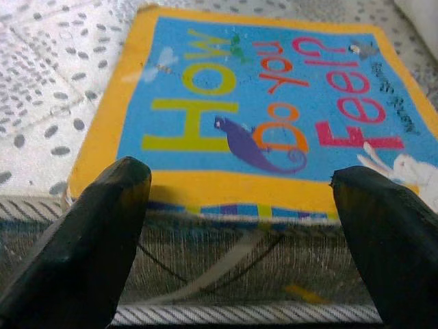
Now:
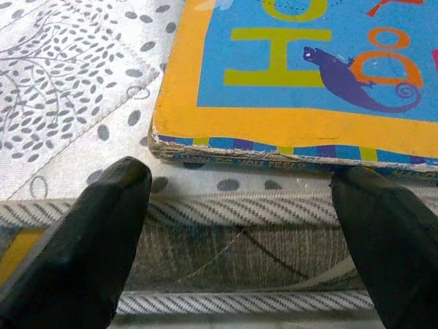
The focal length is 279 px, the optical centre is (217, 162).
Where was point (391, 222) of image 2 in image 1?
on the gripper
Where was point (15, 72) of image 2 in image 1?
out of view
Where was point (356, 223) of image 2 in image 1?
on the gripper
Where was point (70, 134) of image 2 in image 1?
out of view
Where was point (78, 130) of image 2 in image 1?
out of view
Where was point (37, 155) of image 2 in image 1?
out of view
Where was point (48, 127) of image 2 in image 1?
out of view
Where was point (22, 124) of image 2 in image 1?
out of view
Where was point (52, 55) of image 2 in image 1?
out of view
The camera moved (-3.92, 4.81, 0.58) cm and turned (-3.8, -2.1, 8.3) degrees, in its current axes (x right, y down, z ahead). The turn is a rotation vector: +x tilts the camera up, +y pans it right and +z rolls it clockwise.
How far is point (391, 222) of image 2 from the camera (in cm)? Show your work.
Same point in image 1: it moves with the camera, so can't triangulate
Estimated depth ≈ 6.6 cm
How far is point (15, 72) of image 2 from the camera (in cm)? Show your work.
Same point in image 1: out of view, so can't triangulate
Estimated depth ≈ 14.5 cm
